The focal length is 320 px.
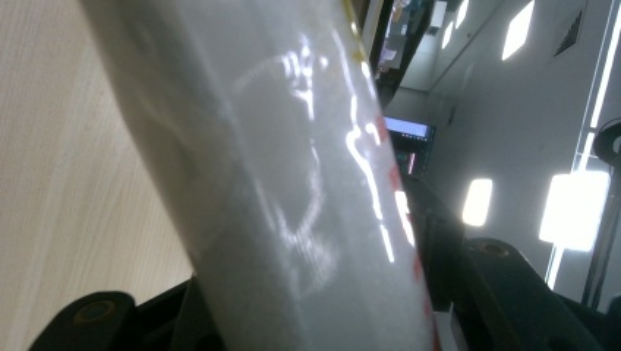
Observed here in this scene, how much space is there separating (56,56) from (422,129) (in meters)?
3.54

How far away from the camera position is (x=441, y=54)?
11.503 ft

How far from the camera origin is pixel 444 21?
344.7 centimetres

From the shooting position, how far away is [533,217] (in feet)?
7.26

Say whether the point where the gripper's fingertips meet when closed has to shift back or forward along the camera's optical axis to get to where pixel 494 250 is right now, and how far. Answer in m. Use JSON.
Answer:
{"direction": "back", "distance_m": 0.045}

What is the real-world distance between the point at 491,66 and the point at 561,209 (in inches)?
62.76

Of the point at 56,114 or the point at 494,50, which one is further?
the point at 494,50

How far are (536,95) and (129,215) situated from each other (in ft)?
9.57

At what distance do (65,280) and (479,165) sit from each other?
124.61 inches

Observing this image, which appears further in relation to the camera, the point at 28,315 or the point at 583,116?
the point at 583,116

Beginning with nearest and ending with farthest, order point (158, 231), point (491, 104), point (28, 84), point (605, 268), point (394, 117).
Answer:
point (28, 84), point (158, 231), point (605, 268), point (491, 104), point (394, 117)

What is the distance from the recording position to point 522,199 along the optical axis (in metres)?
2.35

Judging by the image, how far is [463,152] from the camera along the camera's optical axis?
3123 millimetres

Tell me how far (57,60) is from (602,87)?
268.9cm

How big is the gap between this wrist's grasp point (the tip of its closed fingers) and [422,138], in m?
3.50

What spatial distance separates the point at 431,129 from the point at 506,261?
3.70 metres

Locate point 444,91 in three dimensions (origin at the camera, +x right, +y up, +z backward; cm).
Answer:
(151.7, 94.8, -357.8)

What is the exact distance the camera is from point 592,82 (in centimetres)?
200.9

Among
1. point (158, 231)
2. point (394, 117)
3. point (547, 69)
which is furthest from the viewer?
point (394, 117)

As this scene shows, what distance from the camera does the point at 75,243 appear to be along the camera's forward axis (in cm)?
22.3

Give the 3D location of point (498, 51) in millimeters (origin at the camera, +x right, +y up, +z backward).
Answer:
(1752, 1148, -2933)

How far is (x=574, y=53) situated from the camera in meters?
2.18

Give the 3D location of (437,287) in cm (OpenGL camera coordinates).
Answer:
(2.9, -2.5, -7.2)

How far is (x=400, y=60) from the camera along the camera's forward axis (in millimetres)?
2767

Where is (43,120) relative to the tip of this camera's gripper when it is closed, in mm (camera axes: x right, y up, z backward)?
(-160, 38, -67)

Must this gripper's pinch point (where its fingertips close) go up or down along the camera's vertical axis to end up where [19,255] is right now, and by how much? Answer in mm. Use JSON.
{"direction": "down", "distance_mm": 40}

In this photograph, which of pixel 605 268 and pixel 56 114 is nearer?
pixel 56 114
